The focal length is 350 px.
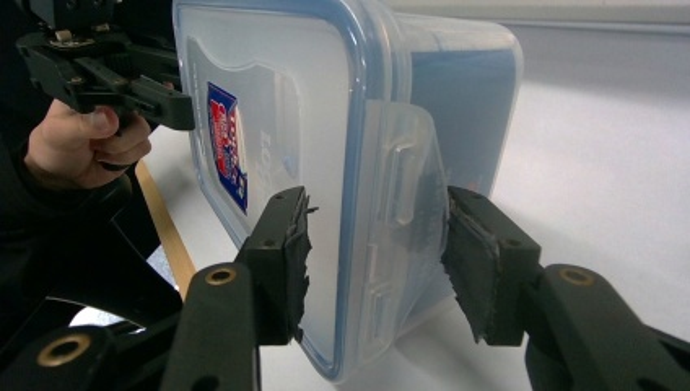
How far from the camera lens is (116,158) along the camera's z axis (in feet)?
0.939

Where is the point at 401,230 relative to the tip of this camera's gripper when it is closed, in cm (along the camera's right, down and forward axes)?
(0.6, 0.1, -1.8)

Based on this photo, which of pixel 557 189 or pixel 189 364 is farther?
pixel 557 189

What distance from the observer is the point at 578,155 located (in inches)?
6.47

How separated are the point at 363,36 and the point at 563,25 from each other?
0.617ft

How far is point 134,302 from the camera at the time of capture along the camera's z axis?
1.445 feet

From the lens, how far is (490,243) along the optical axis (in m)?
0.075

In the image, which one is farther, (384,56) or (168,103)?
(168,103)

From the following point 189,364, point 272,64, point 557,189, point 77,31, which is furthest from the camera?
point 77,31

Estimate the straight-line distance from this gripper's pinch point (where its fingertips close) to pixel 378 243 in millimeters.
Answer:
20

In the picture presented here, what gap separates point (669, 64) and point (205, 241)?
12.05 inches

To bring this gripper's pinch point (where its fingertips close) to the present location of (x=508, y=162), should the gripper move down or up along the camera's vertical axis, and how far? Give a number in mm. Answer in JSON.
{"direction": "up", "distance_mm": 26}

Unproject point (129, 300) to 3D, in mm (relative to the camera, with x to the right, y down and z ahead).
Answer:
(-266, 130, 436)

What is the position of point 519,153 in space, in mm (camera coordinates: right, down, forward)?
(90, -22, 180)

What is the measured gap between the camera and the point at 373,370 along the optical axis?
0.164 meters

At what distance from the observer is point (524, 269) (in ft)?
0.235

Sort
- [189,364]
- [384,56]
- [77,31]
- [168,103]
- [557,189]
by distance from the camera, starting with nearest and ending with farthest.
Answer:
[189,364]
[384,56]
[557,189]
[168,103]
[77,31]

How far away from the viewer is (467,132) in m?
0.108

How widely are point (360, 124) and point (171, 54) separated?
241mm

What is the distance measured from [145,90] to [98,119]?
0.047m

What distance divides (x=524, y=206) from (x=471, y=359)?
74mm

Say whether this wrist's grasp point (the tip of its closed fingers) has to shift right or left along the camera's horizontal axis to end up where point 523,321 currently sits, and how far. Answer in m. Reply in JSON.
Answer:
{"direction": "right", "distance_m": 0.028}

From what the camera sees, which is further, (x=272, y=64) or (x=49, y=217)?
(x=49, y=217)

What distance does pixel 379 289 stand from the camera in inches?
3.92

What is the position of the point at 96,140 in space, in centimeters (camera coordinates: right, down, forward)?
(-18.8, -4.2, 26.8)

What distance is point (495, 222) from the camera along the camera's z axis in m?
0.082

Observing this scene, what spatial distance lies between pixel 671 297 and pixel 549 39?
0.503 ft
